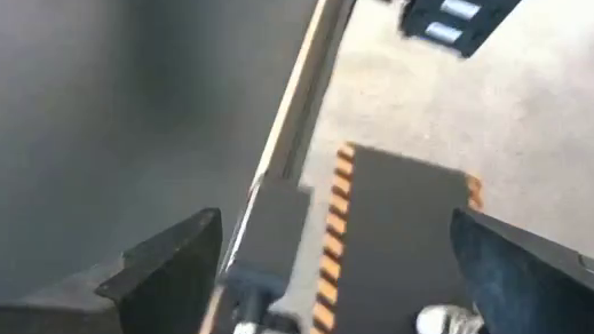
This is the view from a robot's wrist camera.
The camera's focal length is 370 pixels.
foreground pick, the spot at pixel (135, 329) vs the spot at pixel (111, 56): The spot at pixel (135, 329).
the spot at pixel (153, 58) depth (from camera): 10 inches.
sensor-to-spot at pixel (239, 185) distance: 9 inches.
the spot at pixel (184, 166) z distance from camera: 9 inches.
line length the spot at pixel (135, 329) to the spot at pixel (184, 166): 6 inches.
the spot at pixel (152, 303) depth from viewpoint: 3 inches.
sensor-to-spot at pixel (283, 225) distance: 6 inches.
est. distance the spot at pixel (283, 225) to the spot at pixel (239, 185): 3 inches.
